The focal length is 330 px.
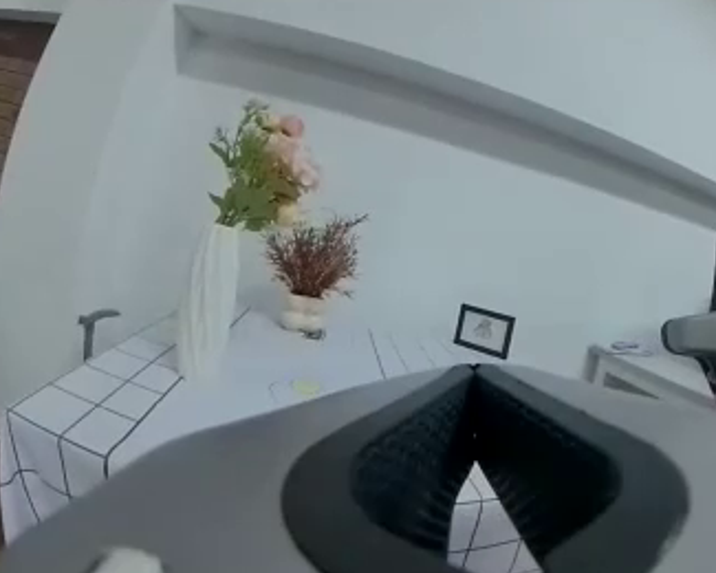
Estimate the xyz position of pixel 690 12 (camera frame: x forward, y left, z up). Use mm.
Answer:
(631, -1396, 1192)

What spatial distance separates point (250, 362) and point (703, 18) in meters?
2.135

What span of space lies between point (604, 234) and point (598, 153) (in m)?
0.316

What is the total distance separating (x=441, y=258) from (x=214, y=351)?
2.264ft

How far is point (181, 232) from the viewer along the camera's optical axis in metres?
0.986

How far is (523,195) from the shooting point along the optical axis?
94.7 centimetres

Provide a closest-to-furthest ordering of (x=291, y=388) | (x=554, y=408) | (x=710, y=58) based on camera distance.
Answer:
(x=554, y=408) → (x=291, y=388) → (x=710, y=58)

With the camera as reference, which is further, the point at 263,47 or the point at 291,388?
the point at 263,47

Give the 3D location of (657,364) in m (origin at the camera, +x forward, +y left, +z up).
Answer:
(0.815, -0.939, -0.323)

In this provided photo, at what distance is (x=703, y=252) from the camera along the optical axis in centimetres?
96.2

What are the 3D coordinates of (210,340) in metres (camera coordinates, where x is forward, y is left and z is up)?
(0.469, 0.197, -0.075)

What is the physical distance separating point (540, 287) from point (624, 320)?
42.1 cm

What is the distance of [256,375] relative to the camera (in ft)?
1.744

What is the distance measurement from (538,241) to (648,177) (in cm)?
61.1

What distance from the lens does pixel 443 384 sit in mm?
101

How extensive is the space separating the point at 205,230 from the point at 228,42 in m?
0.839

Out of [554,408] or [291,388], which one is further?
[291,388]

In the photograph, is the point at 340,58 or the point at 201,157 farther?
the point at 201,157

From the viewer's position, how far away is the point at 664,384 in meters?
0.699

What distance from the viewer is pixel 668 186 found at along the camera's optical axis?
3.030ft

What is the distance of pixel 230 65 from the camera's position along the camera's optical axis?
912 millimetres

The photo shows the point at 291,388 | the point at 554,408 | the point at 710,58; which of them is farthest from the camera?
the point at 710,58

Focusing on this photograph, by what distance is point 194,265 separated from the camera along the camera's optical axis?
44.3cm
